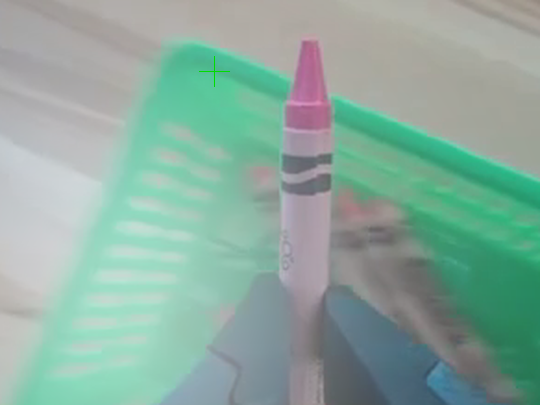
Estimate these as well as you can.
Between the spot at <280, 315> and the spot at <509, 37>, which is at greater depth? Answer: The spot at <509, 37>.
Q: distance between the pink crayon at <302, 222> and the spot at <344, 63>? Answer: 4.6 inches.
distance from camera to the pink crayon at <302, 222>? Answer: 3.7 inches.
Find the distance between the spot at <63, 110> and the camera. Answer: 8.3 inches.
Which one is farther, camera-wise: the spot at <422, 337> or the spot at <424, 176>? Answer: The spot at <422, 337>.
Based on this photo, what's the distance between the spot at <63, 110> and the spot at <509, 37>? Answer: 6.0 inches.
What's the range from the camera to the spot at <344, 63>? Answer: 7.8 inches.
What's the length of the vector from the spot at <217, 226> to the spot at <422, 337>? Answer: 2.9 inches.
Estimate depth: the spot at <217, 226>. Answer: 7.8 inches.
